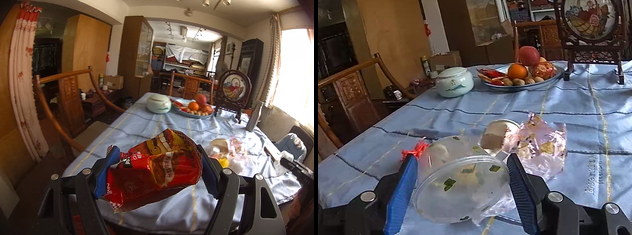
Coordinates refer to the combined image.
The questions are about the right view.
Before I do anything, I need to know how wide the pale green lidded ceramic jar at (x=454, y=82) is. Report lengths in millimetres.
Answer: 137 mm
